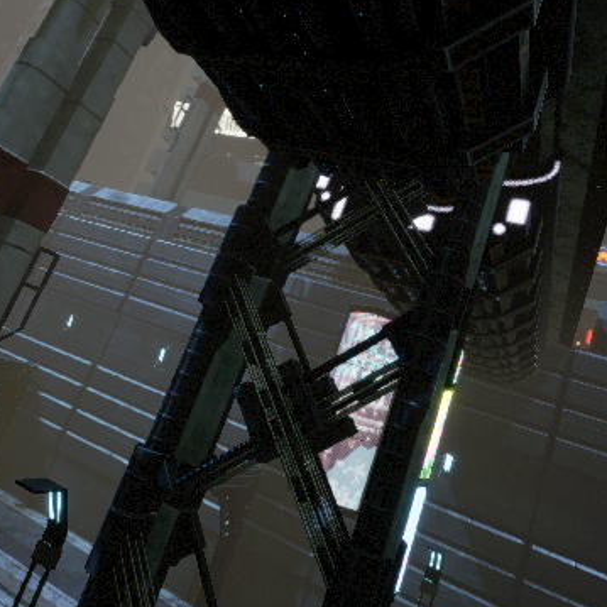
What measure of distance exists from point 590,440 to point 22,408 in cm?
2272

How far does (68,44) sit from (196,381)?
29.0 ft

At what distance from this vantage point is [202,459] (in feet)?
23.1

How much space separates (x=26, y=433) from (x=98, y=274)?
287 inches

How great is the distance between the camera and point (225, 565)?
19420 mm

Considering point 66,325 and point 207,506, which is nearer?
point 207,506

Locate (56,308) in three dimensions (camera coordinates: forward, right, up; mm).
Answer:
(26354, -11451, -59)

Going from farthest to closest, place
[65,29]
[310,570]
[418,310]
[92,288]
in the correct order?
[92,288]
[310,570]
[65,29]
[418,310]

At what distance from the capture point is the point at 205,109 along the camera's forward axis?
30.9m

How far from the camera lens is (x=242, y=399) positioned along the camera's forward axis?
6.09 m

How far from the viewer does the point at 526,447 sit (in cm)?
1696

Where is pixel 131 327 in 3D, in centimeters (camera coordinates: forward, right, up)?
(2440, -742, -87)

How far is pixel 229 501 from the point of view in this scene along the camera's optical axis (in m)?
18.9

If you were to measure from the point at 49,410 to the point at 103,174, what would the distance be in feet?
132

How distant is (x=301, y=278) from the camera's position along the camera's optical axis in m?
21.7

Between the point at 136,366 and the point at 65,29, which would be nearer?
the point at 65,29

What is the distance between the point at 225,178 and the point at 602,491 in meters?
31.4

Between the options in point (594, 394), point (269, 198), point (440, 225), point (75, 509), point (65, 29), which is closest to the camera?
point (269, 198)

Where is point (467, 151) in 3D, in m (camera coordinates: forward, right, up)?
(4.57, 1.45, 1.36)

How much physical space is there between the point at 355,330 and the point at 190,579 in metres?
10.3

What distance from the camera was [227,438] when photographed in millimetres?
20944

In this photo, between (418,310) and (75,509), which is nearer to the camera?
(418,310)

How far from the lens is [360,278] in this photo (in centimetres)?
2112
